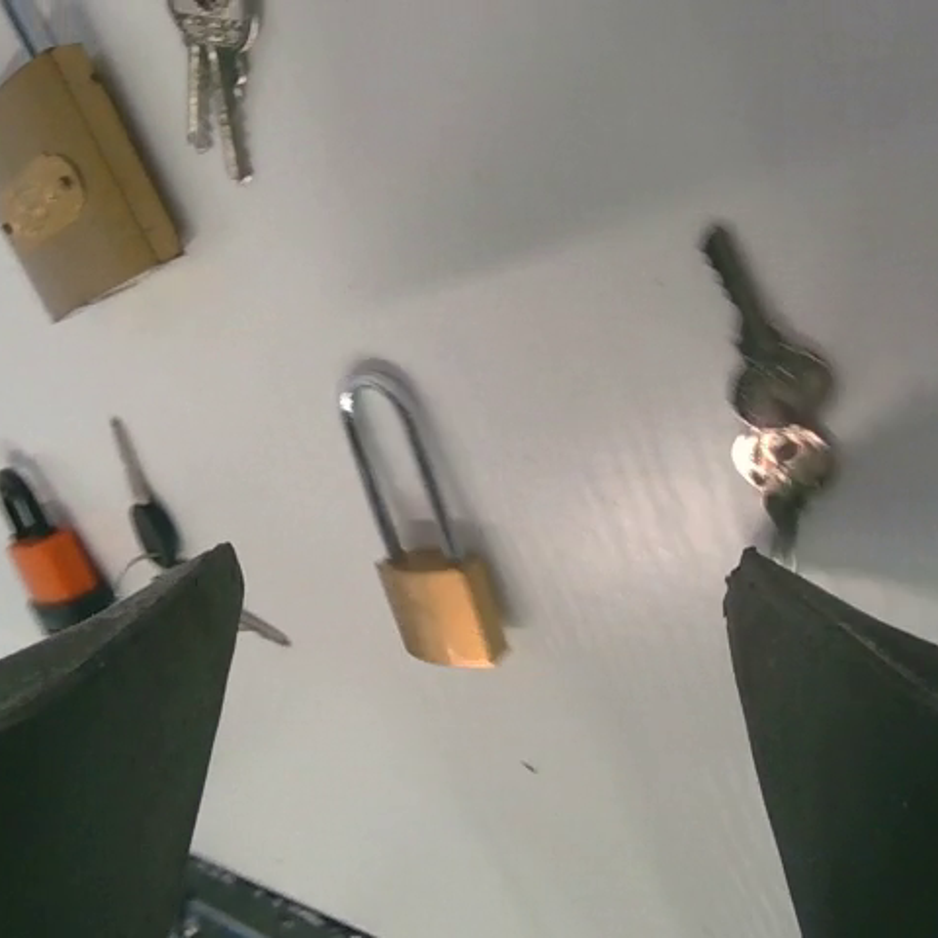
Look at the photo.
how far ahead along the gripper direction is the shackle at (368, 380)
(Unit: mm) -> About 56 mm, forward only.
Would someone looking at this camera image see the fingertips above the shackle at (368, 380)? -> No.
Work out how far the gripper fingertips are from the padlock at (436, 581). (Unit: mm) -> roughly 53 mm
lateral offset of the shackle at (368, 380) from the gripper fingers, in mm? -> Close to 27 mm to the left.
